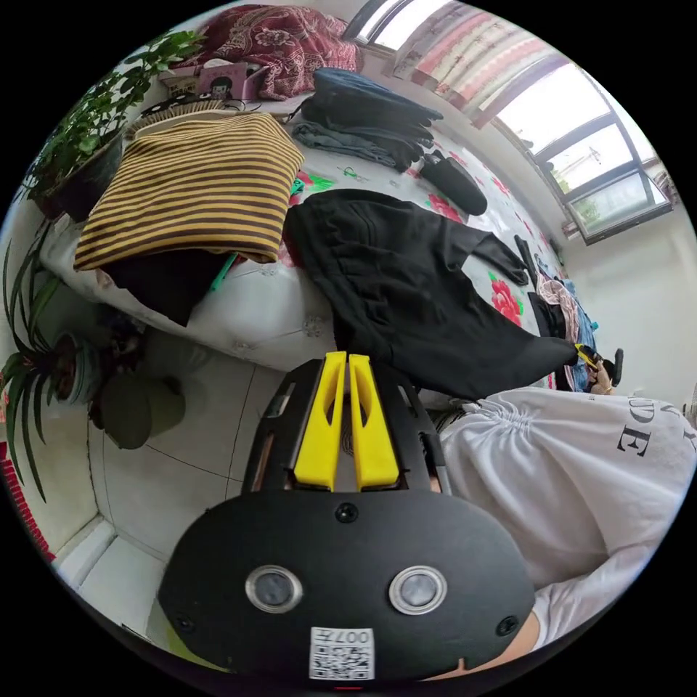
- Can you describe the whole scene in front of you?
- A bed with a pale, flower-patterned cover has clothes laid out on it, including a striped top, a black garment and a stack of dark folded clothes. Potted plants stand on the left, and there are windows on the right. A person in a white top is close by on the right, and my yellow-tipped gripper points toward the bed.
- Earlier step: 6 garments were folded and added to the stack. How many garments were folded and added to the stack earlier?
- 6 garments
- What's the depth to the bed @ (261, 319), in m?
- around 0.275 m
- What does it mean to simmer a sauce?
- Cook it gently just below boiling
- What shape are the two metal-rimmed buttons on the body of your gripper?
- Round
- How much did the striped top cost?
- I can't tell its price from a photo.
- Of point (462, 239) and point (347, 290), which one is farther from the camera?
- point (462, 239)
